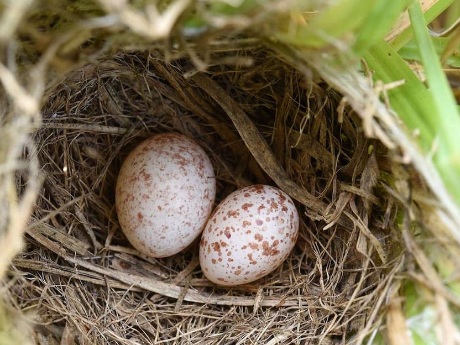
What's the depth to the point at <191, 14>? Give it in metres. ~0.073 m
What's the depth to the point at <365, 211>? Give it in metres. ~0.088 m
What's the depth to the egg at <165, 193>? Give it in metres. ~0.098 m
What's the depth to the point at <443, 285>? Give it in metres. ~0.074 m
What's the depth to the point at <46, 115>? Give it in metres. ~0.095 m
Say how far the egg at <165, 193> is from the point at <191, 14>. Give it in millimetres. ~31 mm
